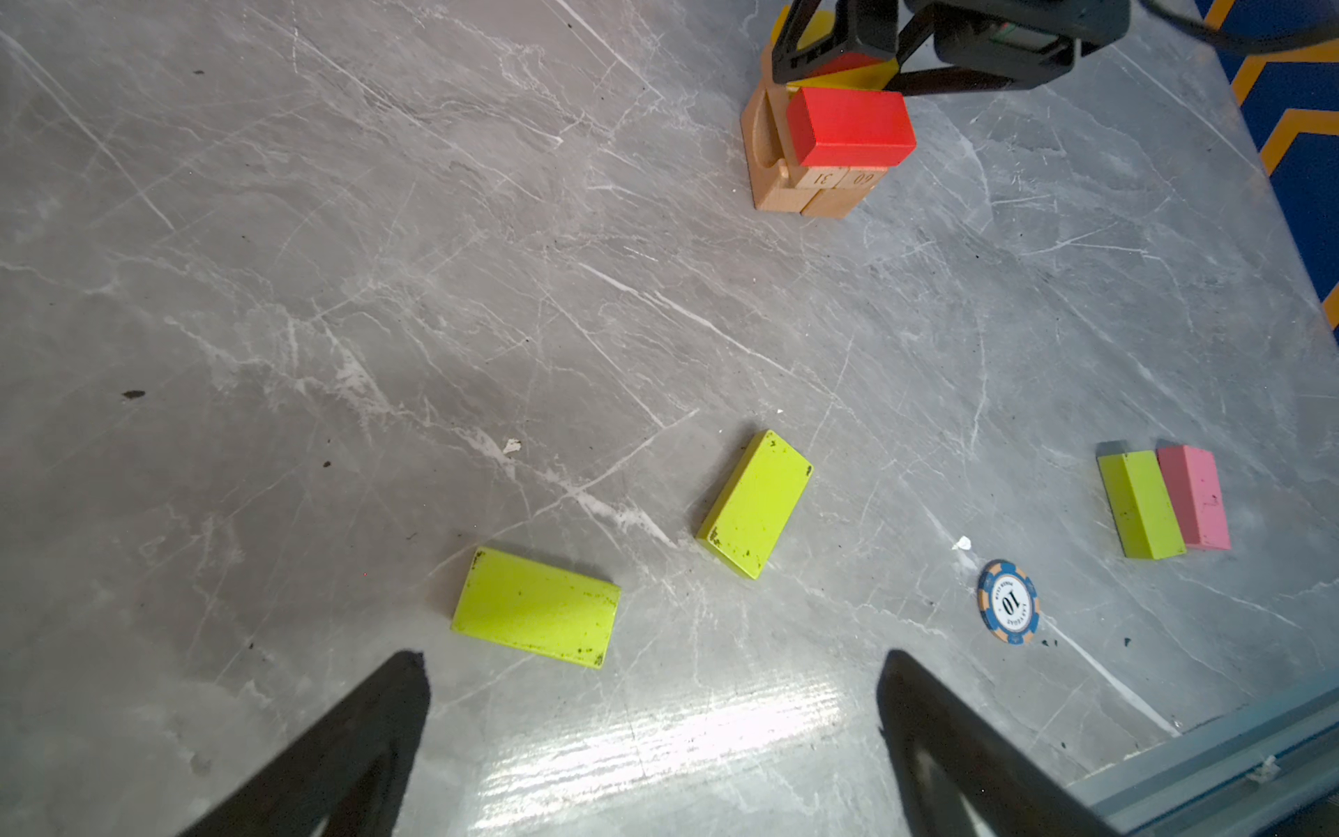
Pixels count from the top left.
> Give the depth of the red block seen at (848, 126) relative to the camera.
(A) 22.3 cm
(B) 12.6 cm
A
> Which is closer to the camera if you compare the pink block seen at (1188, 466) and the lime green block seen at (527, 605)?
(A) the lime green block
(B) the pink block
A
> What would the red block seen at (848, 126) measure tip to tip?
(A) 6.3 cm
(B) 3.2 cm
A
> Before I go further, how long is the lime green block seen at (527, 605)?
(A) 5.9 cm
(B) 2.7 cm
A
